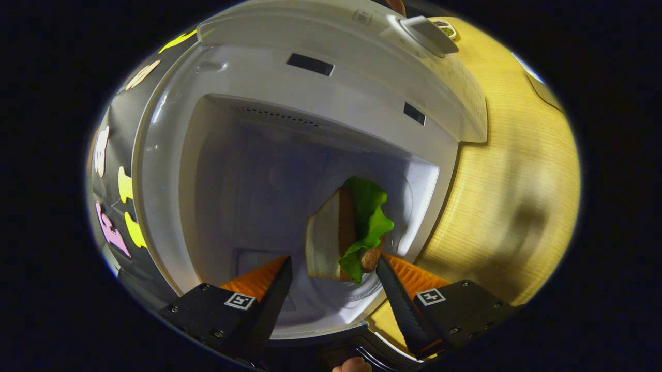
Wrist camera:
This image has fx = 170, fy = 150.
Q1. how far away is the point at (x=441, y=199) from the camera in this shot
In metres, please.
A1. Looks like 0.14 metres.

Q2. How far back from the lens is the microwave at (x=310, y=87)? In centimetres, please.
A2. Close to 6 centimetres.

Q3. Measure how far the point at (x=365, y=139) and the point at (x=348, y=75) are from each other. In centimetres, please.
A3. About 5 centimetres.

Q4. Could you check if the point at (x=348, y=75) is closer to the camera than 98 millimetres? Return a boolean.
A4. True

